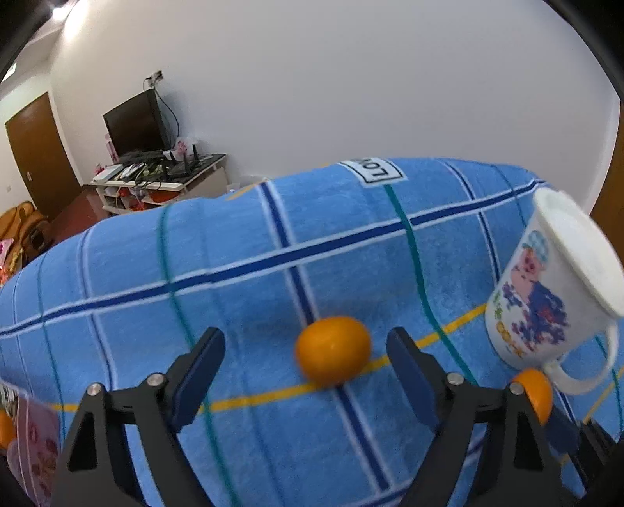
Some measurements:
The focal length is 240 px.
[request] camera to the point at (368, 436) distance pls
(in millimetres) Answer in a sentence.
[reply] Looking through the camera, the point at (368, 436) is about 101 mm away.
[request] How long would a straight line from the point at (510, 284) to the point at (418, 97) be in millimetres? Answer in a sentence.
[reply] In the real scene, the point at (510, 284) and the point at (418, 97) are separated by 928 mm, point to point.
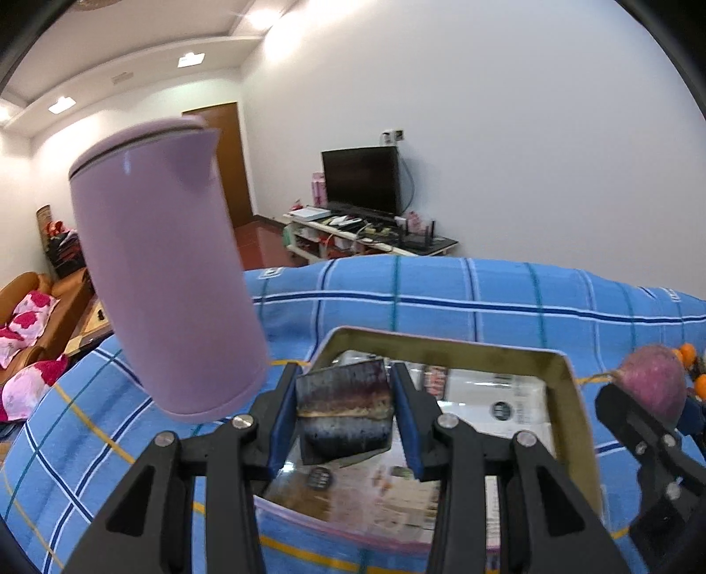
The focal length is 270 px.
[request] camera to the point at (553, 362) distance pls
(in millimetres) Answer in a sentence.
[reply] Looking through the camera, the point at (553, 362) is about 169 mm away.
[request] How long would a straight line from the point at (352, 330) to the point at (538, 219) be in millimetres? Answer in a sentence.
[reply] In the real scene, the point at (352, 330) and the point at (538, 219) are separated by 1290 mm, point to point.
